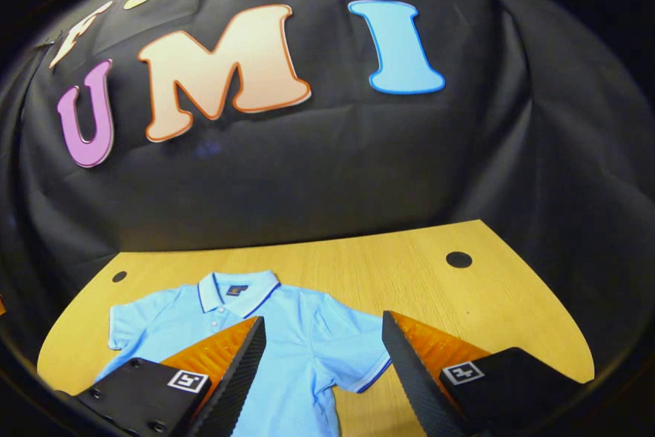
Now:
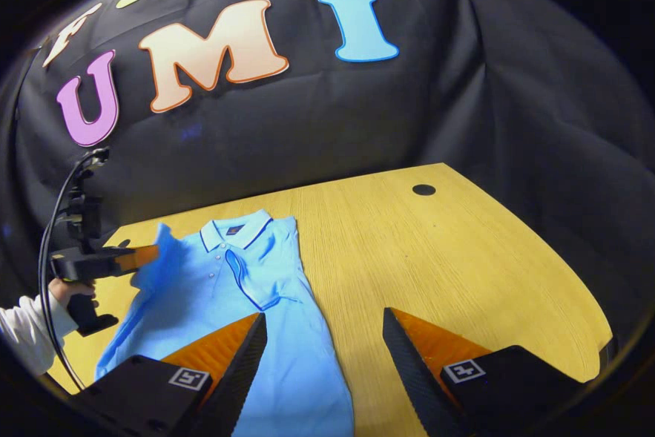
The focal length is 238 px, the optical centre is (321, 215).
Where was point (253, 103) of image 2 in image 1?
[265, 139]
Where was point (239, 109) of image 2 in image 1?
[249, 145]
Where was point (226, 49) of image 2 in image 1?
[235, 67]
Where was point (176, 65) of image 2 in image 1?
[176, 84]
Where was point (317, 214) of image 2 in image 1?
[332, 282]
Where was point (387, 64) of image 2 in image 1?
[430, 99]
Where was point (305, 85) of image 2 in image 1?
[331, 121]
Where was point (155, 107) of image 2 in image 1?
[151, 134]
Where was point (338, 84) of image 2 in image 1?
[370, 122]
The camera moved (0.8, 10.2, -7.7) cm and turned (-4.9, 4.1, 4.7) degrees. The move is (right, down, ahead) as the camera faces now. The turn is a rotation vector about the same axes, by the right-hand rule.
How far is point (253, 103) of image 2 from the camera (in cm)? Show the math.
Same point in image 1: (265, 139)
Lens distortion: too large to triangulate
Depth by eye: about 47.0 cm
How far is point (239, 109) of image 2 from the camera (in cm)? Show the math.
Same point in image 1: (249, 145)
Lens distortion: too large to triangulate
Depth by eye: about 47.1 cm
